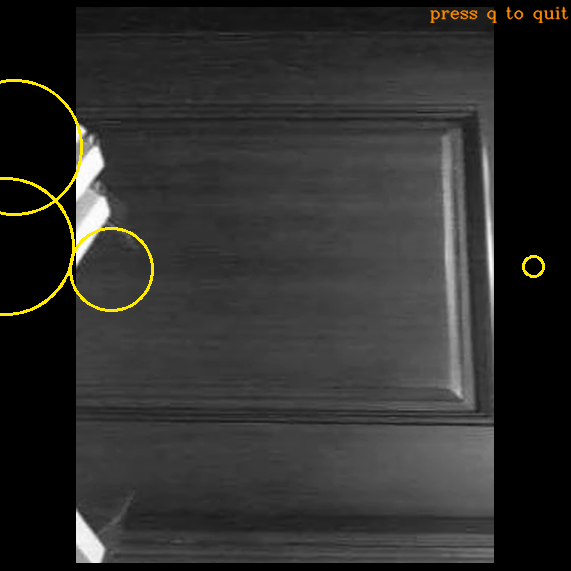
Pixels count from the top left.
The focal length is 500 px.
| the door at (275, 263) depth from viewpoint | 69.5 cm |
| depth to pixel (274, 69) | 76.9 cm |
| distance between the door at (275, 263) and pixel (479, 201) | 22.8 cm |
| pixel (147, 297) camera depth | 68.6 cm |
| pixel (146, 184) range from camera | 73.1 cm |
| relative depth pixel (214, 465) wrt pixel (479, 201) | -9.4 cm |
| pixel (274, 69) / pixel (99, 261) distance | 33.7 cm |
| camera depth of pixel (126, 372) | 65.7 cm |
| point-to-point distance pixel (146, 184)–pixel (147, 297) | 16.3 cm |
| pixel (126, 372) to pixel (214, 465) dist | 14.9 cm |
